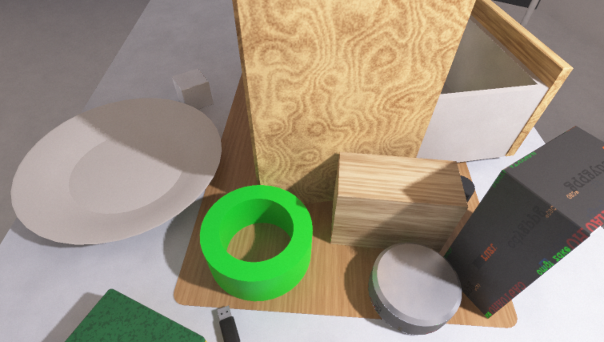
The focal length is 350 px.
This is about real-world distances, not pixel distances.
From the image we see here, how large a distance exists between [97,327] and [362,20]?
34.2 centimetres

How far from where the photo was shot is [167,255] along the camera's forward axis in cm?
38.5

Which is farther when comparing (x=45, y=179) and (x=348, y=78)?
(x=45, y=179)

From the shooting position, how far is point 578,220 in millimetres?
232

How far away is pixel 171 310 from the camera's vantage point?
34.5cm

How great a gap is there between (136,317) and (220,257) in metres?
0.089

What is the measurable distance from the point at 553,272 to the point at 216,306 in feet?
1.189

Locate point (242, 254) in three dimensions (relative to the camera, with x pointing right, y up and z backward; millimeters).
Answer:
(-66, -93, -386)

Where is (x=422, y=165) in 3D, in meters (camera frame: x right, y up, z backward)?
(0.123, 0.006, -0.356)

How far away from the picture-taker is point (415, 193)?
33.2cm

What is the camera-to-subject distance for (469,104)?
0.388 m

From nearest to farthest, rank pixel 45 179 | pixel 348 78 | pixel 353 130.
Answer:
pixel 348 78, pixel 353 130, pixel 45 179

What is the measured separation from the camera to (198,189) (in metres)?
0.420

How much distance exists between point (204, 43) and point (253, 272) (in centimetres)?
53.1

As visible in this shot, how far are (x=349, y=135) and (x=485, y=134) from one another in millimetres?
193

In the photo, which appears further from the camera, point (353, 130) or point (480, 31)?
point (480, 31)

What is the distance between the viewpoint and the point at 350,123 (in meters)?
0.346

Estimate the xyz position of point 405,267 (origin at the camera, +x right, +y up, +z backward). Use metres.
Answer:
(0.102, -0.095, -0.341)

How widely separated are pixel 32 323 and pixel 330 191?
13.21 inches

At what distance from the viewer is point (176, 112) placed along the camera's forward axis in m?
0.523

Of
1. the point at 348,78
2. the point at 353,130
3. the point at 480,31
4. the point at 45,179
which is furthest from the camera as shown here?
the point at 480,31

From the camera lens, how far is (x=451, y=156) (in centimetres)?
45.3
